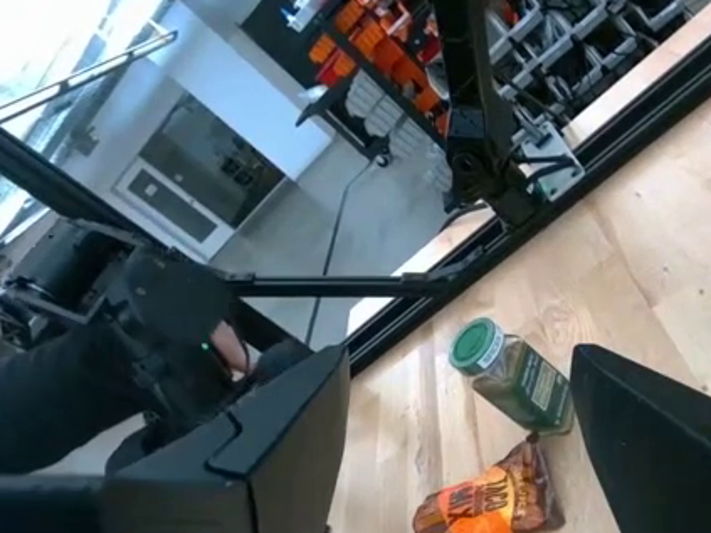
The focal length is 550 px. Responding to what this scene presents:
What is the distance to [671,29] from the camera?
1.86 metres

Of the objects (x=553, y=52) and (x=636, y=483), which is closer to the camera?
(x=636, y=483)

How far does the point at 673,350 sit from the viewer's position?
1.237ft

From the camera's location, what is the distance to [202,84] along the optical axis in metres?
5.15

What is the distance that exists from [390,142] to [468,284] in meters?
2.27

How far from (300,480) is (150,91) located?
5623 millimetres

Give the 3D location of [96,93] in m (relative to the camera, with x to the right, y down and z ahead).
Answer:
(-2.301, -1.551, 5.098)

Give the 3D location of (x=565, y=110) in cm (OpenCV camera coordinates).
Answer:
(80.7, -59.8, 201.6)

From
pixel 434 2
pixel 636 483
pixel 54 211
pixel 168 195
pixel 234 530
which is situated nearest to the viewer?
pixel 234 530

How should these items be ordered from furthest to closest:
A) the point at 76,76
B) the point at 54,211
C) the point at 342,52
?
1. the point at 76,76
2. the point at 342,52
3. the point at 54,211

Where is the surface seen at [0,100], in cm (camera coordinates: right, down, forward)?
(-269.3, -127.1, 440.5)

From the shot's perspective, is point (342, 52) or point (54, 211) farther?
point (342, 52)

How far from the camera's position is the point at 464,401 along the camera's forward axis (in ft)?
1.75

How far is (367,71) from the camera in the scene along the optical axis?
253.3 centimetres

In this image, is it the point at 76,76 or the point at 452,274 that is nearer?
the point at 452,274

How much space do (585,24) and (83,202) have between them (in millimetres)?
1871

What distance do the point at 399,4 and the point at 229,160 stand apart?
348.6cm

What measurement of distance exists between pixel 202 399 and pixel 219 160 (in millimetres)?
5289

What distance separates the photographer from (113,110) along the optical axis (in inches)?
203.69

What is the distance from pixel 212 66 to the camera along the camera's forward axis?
510.6 centimetres

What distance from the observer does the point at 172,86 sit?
513.8cm

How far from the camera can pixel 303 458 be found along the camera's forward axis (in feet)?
0.25

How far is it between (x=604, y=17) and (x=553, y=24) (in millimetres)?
178
